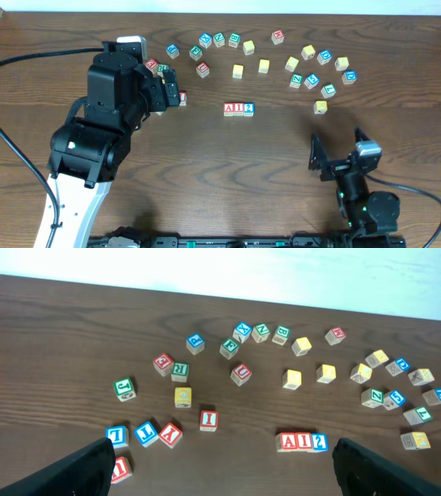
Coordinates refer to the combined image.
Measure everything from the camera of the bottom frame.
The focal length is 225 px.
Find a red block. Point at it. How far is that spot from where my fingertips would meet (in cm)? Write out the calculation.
Where the fingertips would meet: pixel (219, 451), depth ≈ 9.5 cm
Red block: pixel (122, 468), depth ≈ 35.2 cm
Forward = object depth - fingertip depth = 35.2 - 9.5 = 25.7 cm
Right of the fingertips ≈ -15.7 cm
Down from the fingertips ≈ 11.9 cm
Straight-line distance = sqrt(forward^2 + right^2 + down^2) = sqrt(25.7^2 + (-15.7)^2 + 11.9^2) = 32.4 cm
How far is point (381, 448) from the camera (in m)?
0.458
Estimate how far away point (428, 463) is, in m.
0.459
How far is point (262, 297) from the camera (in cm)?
59.5
